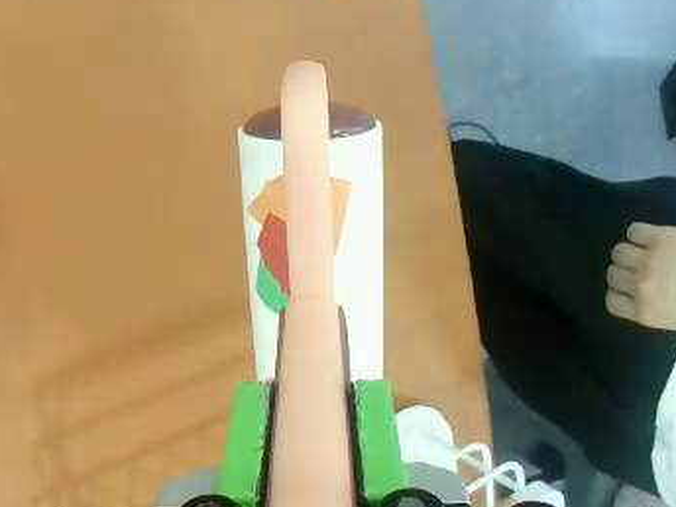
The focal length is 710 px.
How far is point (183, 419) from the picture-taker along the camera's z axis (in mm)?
411

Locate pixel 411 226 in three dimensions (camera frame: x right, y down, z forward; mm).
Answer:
(48, -17, 462)

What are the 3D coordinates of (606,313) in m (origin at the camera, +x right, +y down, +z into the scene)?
(0.296, 0.067, 0.748)

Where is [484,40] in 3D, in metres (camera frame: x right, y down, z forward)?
(0.315, -0.452, 1.452)

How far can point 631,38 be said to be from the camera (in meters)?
1.66

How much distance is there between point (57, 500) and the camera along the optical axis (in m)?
0.38

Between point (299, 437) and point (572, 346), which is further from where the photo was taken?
point (572, 346)

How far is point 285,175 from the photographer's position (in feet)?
0.56

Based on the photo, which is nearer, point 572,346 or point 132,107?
point 132,107

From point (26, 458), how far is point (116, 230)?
14.2cm

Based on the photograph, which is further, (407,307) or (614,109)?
(614,109)

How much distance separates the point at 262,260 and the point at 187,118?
20.7 cm

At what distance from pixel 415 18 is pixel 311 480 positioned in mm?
366

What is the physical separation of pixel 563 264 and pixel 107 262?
594 millimetres

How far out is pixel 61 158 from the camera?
344mm

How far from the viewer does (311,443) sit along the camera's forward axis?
0.410 feet

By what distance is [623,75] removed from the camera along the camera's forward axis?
5.488 ft

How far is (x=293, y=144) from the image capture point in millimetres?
170

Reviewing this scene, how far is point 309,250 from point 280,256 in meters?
0.02

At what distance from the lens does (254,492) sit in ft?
0.39

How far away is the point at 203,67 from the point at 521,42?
1282 mm

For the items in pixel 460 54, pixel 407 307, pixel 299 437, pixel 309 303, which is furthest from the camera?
pixel 460 54

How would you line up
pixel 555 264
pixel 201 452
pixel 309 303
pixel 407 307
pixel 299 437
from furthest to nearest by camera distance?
pixel 555 264 > pixel 407 307 > pixel 201 452 > pixel 309 303 > pixel 299 437
